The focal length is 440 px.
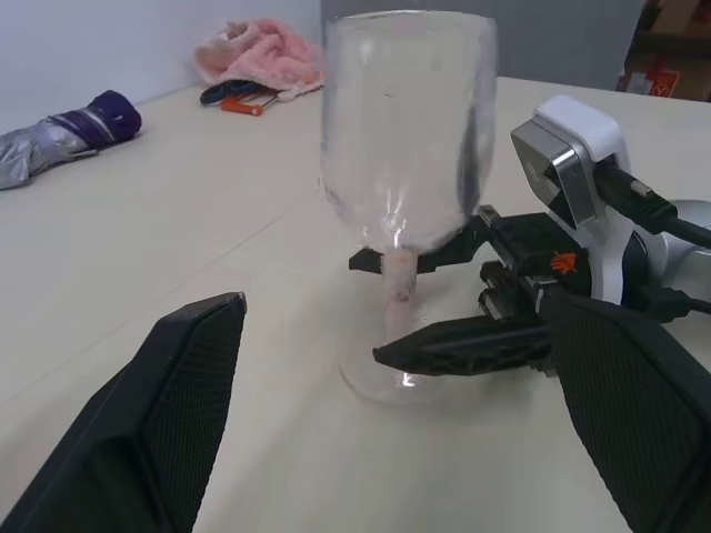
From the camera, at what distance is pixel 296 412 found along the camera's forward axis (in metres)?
0.23

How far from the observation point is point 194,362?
7.3 cm

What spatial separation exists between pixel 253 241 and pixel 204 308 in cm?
27.6

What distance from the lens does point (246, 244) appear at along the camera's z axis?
35.2cm

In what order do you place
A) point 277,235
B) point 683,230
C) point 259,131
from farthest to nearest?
point 259,131
point 277,235
point 683,230

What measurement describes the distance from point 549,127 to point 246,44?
23.32 inches

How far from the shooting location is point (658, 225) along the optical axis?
14.7 cm

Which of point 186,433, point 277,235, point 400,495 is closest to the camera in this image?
point 186,433

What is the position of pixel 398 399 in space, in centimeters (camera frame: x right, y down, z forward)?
(2.2, 7.0, 23.6)

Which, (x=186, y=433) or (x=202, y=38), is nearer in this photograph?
(x=186, y=433)

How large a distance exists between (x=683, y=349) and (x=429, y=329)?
131 mm

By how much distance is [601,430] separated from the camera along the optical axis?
79mm

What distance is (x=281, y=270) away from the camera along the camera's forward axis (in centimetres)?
32.5

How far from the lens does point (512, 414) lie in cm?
22.5

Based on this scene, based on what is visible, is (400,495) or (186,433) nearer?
(186,433)

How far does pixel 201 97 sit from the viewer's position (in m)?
0.63

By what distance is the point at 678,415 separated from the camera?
61mm

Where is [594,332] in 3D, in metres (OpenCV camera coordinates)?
(0.044, 0.012, 0.082)

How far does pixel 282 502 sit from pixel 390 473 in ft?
0.17

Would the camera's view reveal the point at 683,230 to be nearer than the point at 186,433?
No

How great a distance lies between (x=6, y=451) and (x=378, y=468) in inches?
7.41

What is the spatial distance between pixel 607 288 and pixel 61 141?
0.53 m

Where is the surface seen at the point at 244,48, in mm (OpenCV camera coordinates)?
(-166, -327, 643)
